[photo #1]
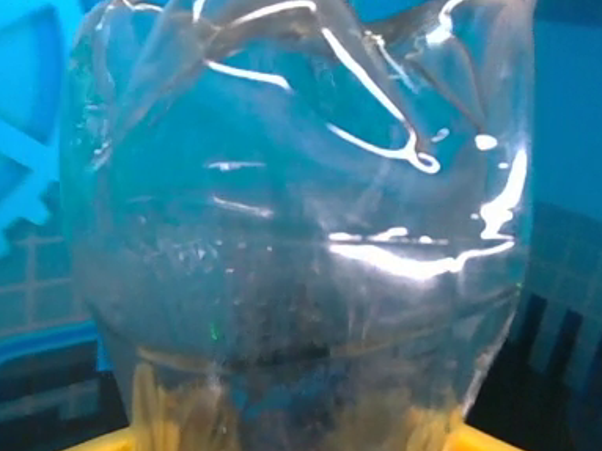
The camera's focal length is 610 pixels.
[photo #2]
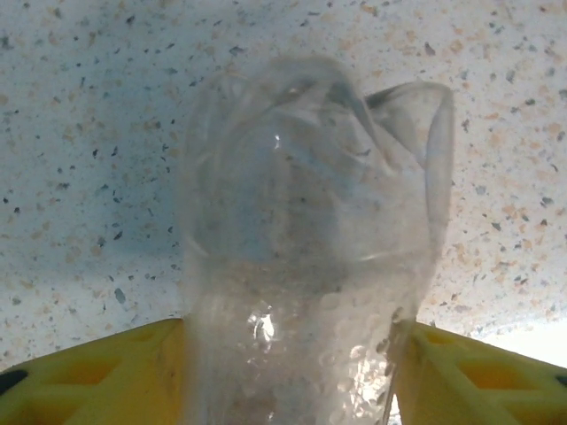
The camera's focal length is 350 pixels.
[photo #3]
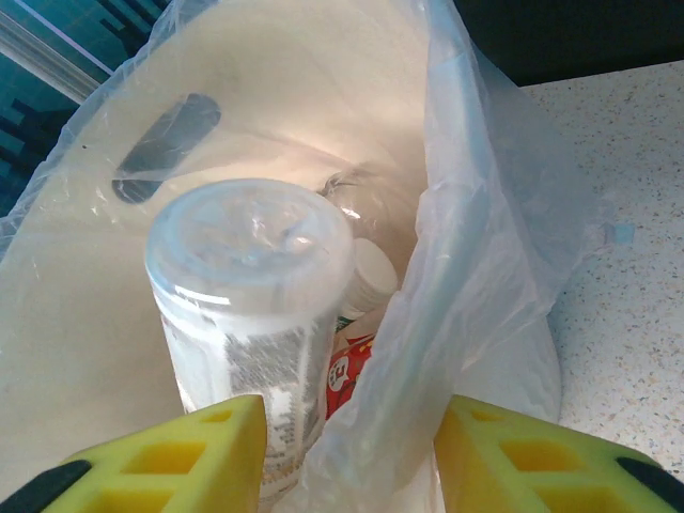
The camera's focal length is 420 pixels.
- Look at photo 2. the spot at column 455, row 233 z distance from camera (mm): 111
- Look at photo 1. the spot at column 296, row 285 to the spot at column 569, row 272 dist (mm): 696
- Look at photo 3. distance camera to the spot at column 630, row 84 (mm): 389
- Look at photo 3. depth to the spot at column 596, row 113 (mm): 396
